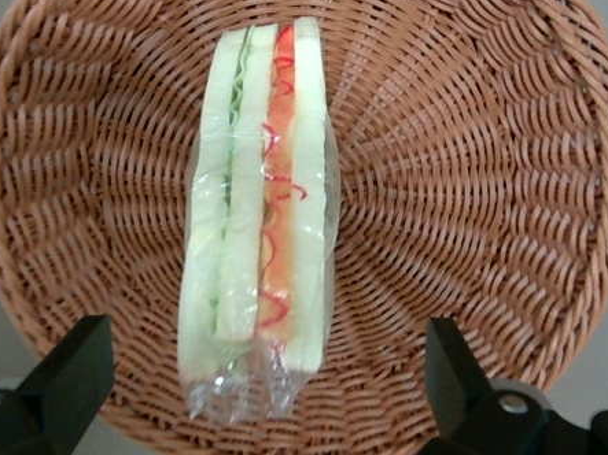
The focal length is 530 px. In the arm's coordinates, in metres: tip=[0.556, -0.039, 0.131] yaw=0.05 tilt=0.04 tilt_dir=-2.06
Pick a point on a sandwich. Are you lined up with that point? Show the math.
Sandwich: pixel (257, 232)
Spot straight below the gripper: (274, 314)
Offset right in the picture ~ -0.007 m
Offset up in the picture ~ 0.021 m
Picture right, in the arm's axes = (cos(yaw), sin(yaw)) = (cos(0.05), sin(0.05)) = (0.999, 0.050)
Picture up, in the arm's axes = (-sin(yaw), cos(yaw)) = (-0.050, 0.999)
Move = offset right * picture right + offset up * picture up = -0.007 * (0.999, 0.050) + 0.021 * (-0.050, 0.999) = (-0.008, 0.021) m
New position = tip + move = (0.556, -0.039) + (-0.008, 0.021) = (0.548, -0.018) m
Length of the move = sqrt((-0.008)**2 + 0.021**2) = 0.022 m
Lined up (within 0.02 m)? 0.022 >= 0.02, so no
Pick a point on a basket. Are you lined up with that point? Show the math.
Basket: pixel (515, 134)
Spot straight below the gripper: (274, 314)
Offset right in the picture ~ 0.114 m
Offset up in the picture ~ 0.039 m
Picture right, in the arm's axes = (cos(yaw), sin(yaw)) = (cos(0.05), sin(0.05)) = (0.999, 0.050)
Picture up, in the arm's axes = (-sin(yaw), cos(yaw)) = (-0.050, 0.999)
Move = offset right * picture right + offset up * picture up = 0.114 * (0.999, 0.050) + 0.039 * (-0.050, 0.999) = (0.112, 0.045) m
New position = tip + move = (0.556, -0.039) + (0.112, 0.045) = (0.668, 0.006) m
Length of the move = sqrt(0.112**2 + 0.045**2) = 0.121 m
Lined up (within 0.02 m)? 0.121 >= 0.02, so no
